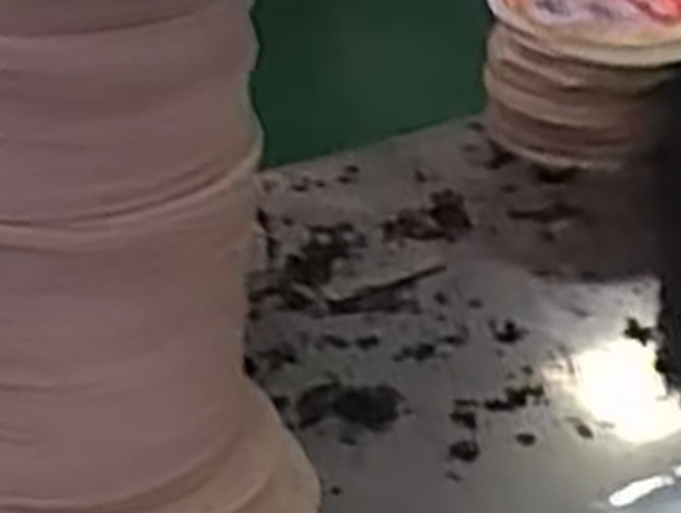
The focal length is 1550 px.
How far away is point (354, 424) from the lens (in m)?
0.842

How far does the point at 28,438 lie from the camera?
0.656 metres

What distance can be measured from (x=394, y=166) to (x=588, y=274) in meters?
0.179

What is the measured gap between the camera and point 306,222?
1019 millimetres

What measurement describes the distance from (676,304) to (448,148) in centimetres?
22.7

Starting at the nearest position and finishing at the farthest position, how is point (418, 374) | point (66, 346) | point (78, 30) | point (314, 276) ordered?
point (78, 30), point (66, 346), point (418, 374), point (314, 276)

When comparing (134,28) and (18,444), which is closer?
(134,28)

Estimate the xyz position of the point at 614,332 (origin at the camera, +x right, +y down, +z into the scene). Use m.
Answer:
(0.162, 0.045, 0.917)

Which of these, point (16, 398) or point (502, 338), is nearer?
point (16, 398)

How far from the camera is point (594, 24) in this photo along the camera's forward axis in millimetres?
1102

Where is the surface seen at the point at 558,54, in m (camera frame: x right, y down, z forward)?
(0.148, -0.137, 1.057)

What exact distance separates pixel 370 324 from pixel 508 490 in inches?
6.59

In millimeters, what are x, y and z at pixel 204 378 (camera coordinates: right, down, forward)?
(-59, 53, 670)

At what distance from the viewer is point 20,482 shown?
0.666 metres

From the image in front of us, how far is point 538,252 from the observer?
3.295 ft

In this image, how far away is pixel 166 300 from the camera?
0.638m

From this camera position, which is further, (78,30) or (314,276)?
(314,276)

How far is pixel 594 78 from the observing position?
3.465ft

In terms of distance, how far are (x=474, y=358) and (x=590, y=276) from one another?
118 millimetres

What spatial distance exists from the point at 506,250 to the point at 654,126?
151 mm

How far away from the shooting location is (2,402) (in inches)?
25.55

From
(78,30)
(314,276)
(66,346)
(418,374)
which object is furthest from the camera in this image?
(314,276)

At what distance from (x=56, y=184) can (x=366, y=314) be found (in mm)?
377
